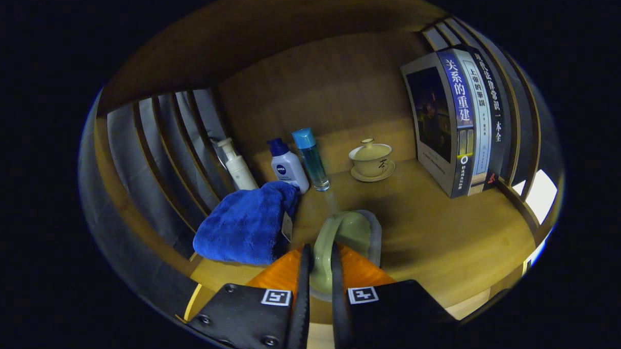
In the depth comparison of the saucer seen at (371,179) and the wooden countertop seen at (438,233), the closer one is the wooden countertop.
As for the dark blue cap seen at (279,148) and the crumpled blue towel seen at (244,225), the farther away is the dark blue cap.
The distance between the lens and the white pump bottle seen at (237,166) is 35.8 cm.
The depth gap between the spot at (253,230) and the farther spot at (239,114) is 18.4 cm.
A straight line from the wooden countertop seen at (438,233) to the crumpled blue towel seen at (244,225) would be 23.7 cm long.
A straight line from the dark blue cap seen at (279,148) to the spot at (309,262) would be 25.6 cm long.
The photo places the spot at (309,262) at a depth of 10.5 cm.
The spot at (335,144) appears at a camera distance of 36.0 cm.
